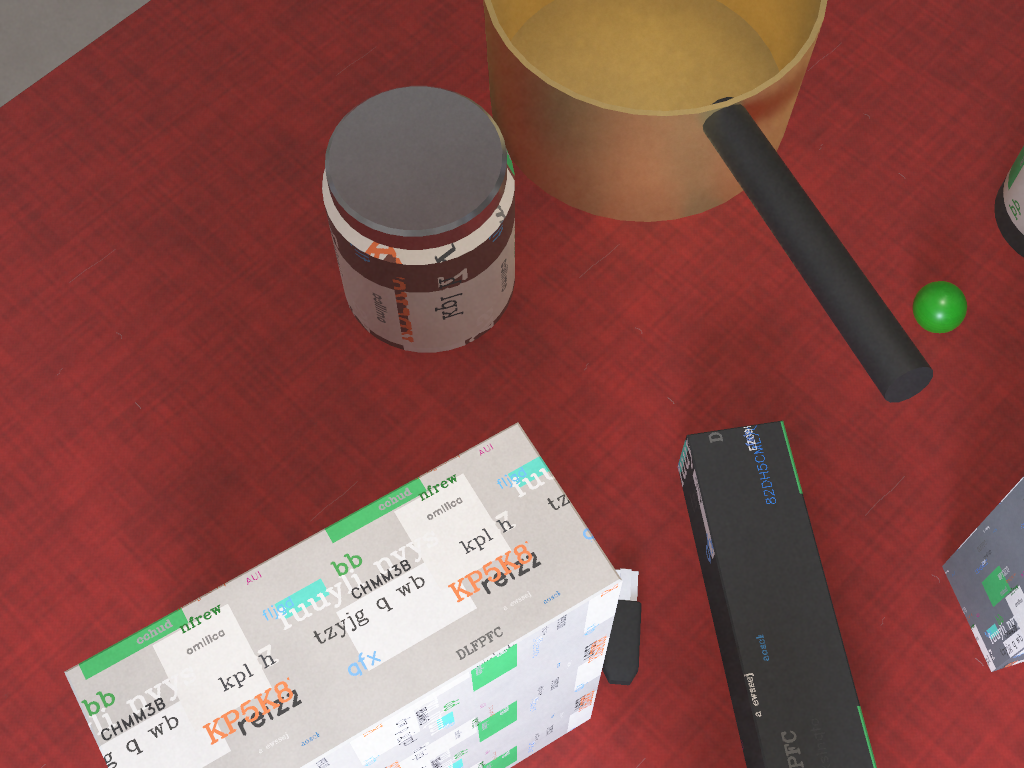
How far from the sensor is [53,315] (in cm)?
69.4

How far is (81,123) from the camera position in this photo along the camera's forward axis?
2.448 feet

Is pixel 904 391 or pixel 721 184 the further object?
pixel 721 184

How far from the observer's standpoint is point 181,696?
0.405m

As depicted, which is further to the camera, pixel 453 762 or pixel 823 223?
pixel 823 223

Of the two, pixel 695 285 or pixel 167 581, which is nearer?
pixel 167 581

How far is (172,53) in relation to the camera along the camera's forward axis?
767mm

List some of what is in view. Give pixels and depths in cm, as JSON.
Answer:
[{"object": "ball", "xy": [939, 307], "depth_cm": 66.8}, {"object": "jar", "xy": [422, 217], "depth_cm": 58.8}]

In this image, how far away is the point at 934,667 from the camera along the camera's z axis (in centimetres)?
61.5

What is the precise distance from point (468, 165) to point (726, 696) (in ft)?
0.865

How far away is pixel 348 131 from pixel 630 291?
175 millimetres

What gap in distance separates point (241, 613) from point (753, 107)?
364mm

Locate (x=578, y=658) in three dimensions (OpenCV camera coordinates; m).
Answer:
(0.024, 0.097, 0.482)

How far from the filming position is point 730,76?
75.4cm

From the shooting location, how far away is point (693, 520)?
63.6 centimetres

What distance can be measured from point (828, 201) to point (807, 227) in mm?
145

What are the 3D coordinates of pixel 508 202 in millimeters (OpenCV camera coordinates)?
(-2, -82, 613)

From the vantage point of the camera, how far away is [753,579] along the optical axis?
0.591 metres
